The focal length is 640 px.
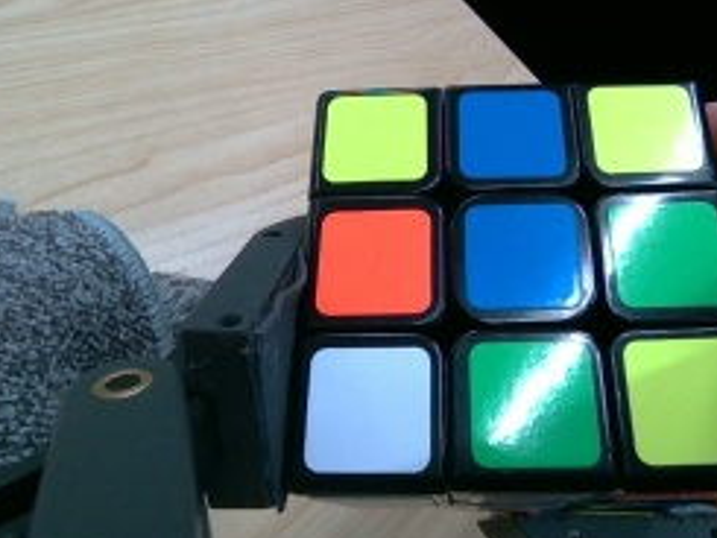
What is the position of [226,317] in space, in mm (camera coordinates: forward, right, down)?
(79, -15, 6)

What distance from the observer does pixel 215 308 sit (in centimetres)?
8.1

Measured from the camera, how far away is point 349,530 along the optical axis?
21.0 cm

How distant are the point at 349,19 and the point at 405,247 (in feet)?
1.112

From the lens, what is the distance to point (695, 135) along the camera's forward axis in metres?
0.090

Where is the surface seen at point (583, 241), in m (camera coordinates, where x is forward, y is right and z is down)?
(0.085, 0.031, -0.004)

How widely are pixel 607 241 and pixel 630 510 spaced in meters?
0.050

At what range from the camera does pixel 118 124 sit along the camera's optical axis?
261mm

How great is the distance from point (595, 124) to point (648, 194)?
0.014 metres

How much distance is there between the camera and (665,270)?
0.082 m

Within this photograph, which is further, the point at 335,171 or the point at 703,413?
the point at 335,171

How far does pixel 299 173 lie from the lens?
0.962 feet

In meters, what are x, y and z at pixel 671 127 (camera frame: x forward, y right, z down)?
(0.091, 0.048, -0.022)

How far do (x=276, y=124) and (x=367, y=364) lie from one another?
0.783 feet

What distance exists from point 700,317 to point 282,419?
56 millimetres

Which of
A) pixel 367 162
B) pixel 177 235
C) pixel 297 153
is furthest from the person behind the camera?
pixel 297 153

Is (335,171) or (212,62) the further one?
(212,62)

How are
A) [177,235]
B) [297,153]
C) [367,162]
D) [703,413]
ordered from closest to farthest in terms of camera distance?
1. [703,413]
2. [367,162]
3. [177,235]
4. [297,153]

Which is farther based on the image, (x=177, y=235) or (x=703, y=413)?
(x=177, y=235)

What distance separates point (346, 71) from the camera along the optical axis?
358 millimetres

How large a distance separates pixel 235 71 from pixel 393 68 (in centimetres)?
11.1

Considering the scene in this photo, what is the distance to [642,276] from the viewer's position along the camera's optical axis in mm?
82

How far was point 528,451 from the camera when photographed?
0.251ft
